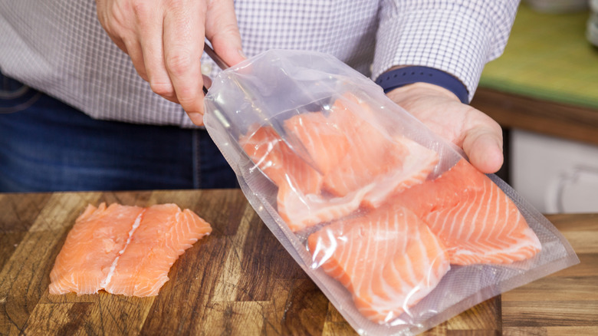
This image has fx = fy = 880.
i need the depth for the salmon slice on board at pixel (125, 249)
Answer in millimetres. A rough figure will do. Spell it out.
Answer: six hundred seventy millimetres
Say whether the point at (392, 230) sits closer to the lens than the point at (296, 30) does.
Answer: yes
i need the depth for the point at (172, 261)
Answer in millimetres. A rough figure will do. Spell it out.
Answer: six hundred fifty-three millimetres
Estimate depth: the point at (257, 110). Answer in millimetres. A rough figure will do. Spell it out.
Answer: six hundred twenty-four millimetres
